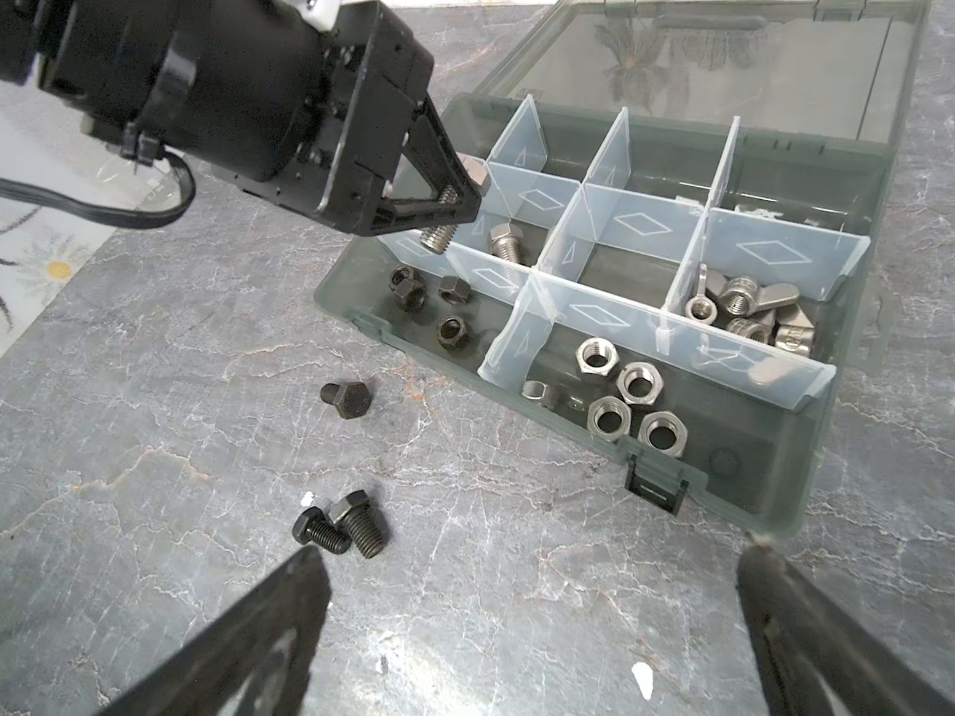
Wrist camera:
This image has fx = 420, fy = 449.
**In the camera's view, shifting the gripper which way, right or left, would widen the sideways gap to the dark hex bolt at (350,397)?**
right

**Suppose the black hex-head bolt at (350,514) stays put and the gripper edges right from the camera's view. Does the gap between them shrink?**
no

